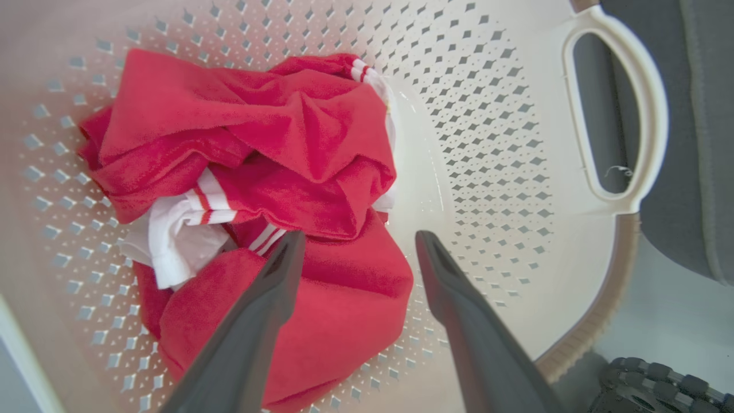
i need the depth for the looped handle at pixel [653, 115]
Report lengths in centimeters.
It's about 12.4 cm away.
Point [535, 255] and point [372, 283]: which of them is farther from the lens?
Point [535, 255], it's more distant.
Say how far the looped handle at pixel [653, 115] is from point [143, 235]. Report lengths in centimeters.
Roughly 26.9 cm in a straight line.
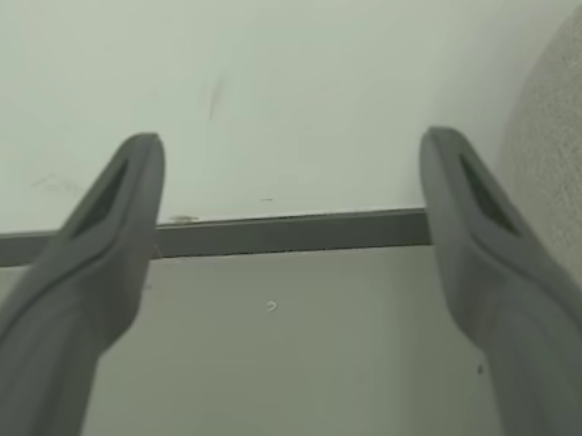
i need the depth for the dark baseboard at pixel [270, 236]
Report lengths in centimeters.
It's about 62.8 cm away.
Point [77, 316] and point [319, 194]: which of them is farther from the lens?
Point [319, 194], it's more distant.
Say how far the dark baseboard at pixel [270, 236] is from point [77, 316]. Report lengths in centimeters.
Roughly 55.1 cm in a straight line.
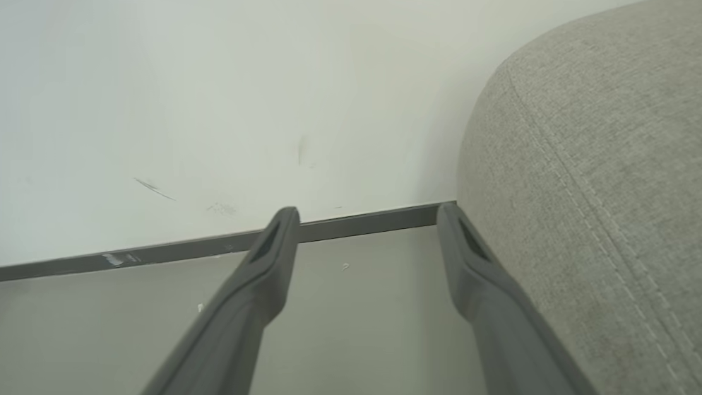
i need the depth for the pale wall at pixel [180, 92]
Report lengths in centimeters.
It's about 43.4 cm away.
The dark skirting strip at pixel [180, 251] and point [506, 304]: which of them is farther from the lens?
The dark skirting strip at pixel [180, 251], it's more distant.
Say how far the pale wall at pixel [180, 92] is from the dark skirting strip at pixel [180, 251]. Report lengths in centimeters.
Roughly 34.2 cm in a straight line.
